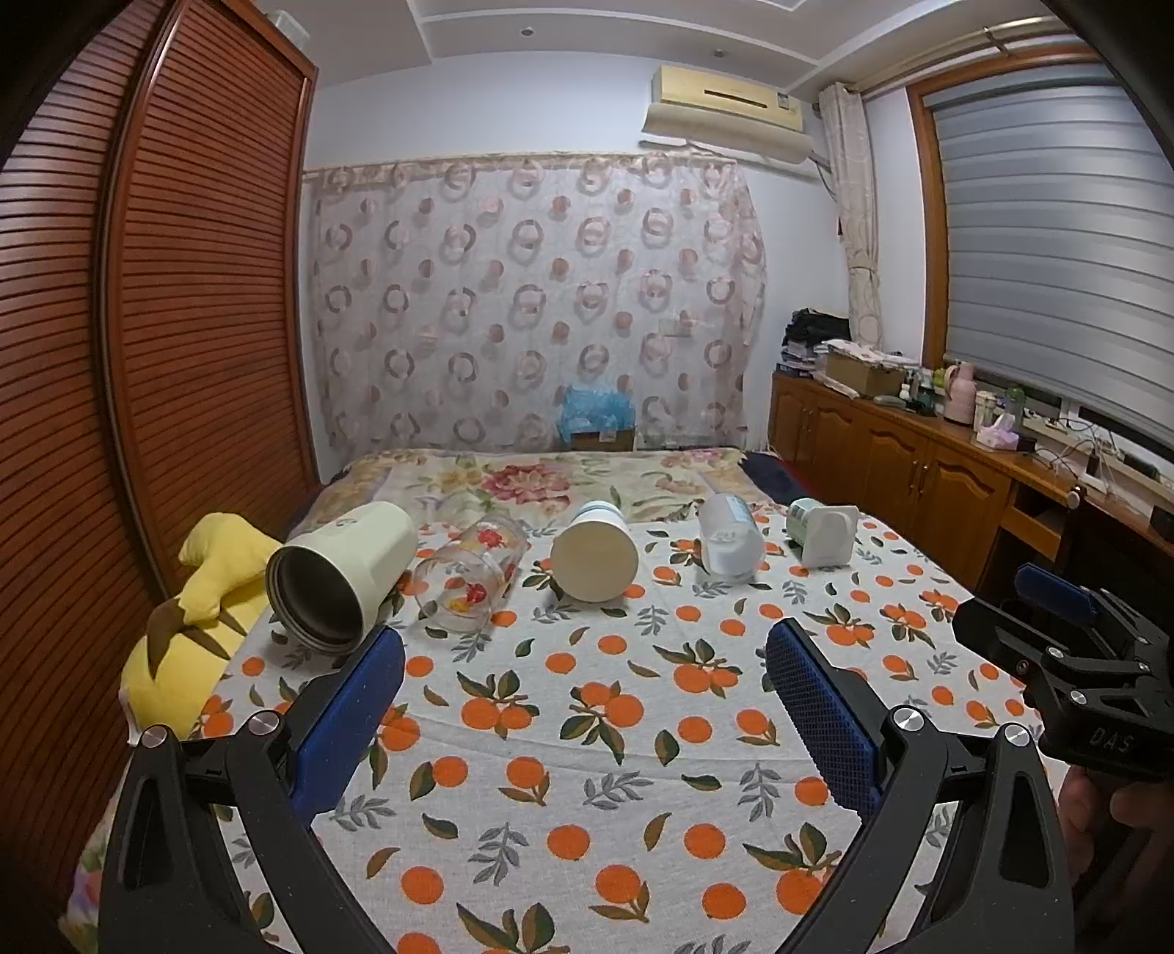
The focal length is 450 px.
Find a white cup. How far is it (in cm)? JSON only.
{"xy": [593, 555], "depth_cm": 35.5}
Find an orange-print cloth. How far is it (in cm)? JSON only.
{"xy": [572, 776], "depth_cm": 21.5}
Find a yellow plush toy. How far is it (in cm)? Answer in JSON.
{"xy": [226, 564], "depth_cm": 45.5}
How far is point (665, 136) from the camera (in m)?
1.71
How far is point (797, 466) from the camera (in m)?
2.13
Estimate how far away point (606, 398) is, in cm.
217.9
